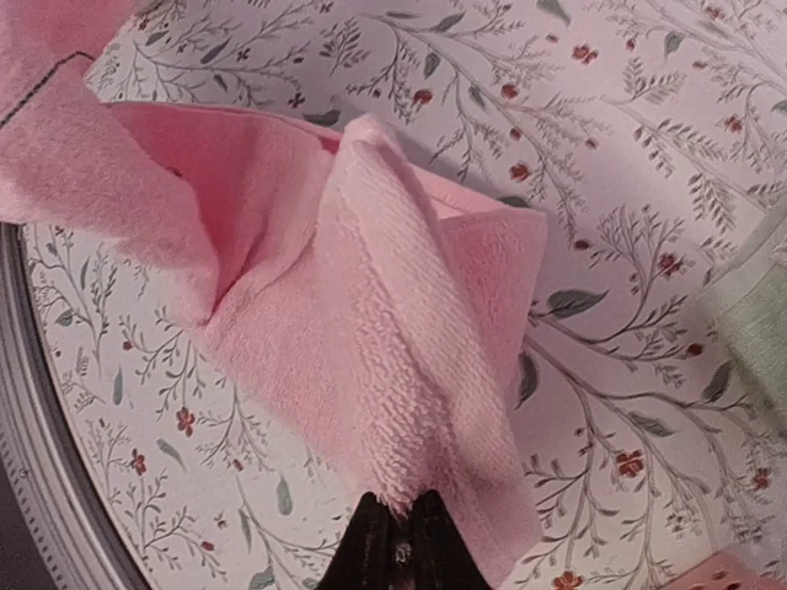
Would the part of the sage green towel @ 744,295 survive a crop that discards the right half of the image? No
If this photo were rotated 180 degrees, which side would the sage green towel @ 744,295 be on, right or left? Left
